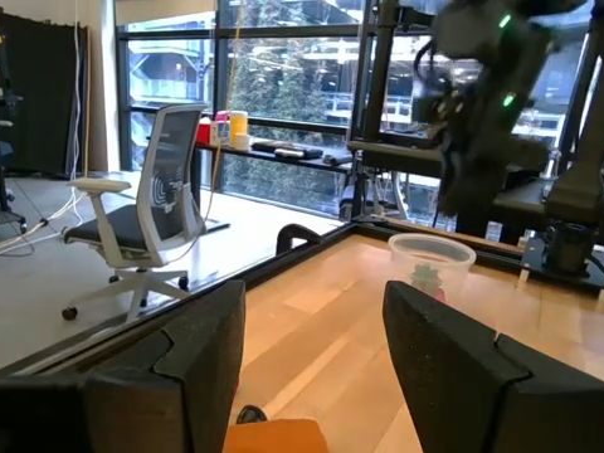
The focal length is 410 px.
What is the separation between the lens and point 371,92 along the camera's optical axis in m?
1.189

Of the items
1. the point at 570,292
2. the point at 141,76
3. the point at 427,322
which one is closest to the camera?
the point at 427,322

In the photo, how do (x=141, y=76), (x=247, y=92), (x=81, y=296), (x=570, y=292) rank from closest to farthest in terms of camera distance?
(x=570, y=292) < (x=81, y=296) < (x=247, y=92) < (x=141, y=76)

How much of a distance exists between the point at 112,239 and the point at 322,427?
4.892ft

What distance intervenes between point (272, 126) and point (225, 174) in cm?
68.5

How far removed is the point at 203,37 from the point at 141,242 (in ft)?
9.591

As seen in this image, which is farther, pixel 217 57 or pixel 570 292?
pixel 217 57

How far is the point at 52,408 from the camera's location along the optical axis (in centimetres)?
3.4

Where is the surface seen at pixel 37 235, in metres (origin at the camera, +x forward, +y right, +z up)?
(2.797, -1.899, -0.068)

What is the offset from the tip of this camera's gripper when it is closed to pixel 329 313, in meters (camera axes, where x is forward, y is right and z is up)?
(0.391, 0.028, -0.087)

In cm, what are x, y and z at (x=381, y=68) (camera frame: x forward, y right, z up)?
(115.5, 22.2, 44.2)

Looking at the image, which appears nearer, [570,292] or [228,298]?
[228,298]

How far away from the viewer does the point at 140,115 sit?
4.316 meters

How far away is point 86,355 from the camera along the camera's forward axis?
1.108ft

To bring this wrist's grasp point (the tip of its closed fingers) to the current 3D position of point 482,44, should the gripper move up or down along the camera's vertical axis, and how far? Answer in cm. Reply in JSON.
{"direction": "up", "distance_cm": 20.0}

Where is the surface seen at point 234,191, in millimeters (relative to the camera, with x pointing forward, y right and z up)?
(3980, -667, 338)

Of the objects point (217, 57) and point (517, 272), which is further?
point (217, 57)

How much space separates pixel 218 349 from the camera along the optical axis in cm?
7.4

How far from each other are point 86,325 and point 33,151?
272.9 centimetres

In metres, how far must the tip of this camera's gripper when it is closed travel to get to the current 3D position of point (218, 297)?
0.030

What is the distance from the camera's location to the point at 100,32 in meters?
3.900

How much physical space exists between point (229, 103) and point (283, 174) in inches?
35.32

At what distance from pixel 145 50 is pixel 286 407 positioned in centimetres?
462.7

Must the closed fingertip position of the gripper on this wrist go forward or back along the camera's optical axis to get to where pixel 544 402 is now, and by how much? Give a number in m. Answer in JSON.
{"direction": "back", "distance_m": 0.056}

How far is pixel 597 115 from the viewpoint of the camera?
60.6 cm

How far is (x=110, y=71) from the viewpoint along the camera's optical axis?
13.367 ft

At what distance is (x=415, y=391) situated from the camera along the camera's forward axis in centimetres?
8.9
